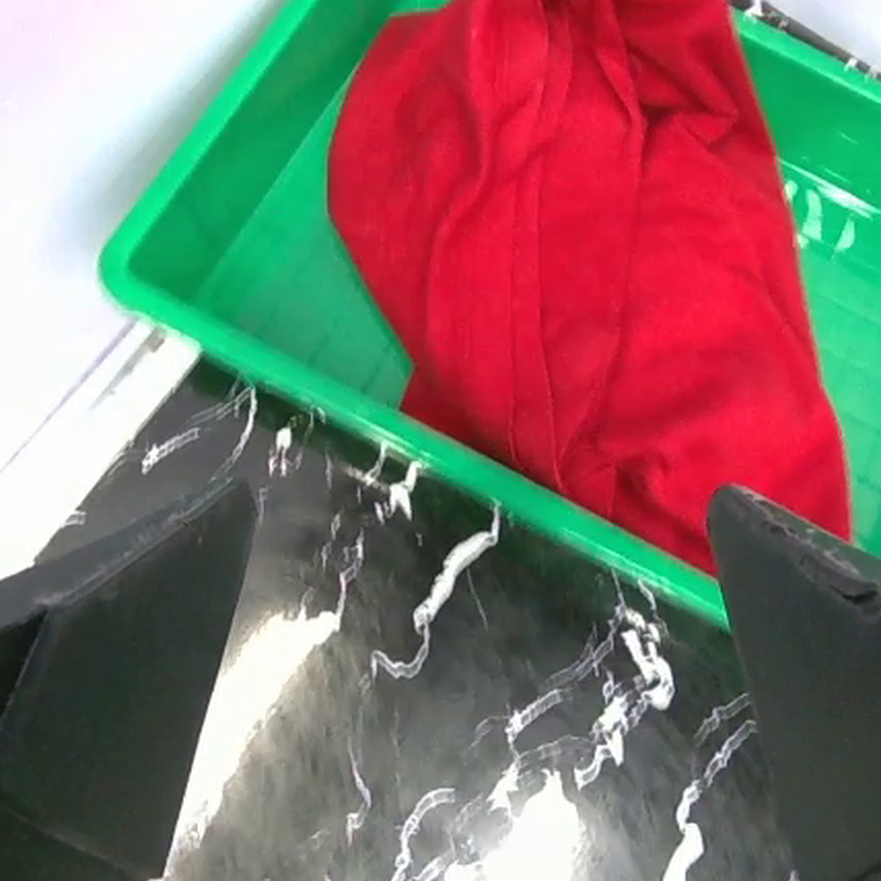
[request] Operator check: the red cloth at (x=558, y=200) left or right of TCP? Reply in plain English.
[reply] To center on the red cloth, the arm must translate right.
[request] After going 300 millimetres forward, am I still short of the red cloth? Reply YES or NO.
[reply] NO
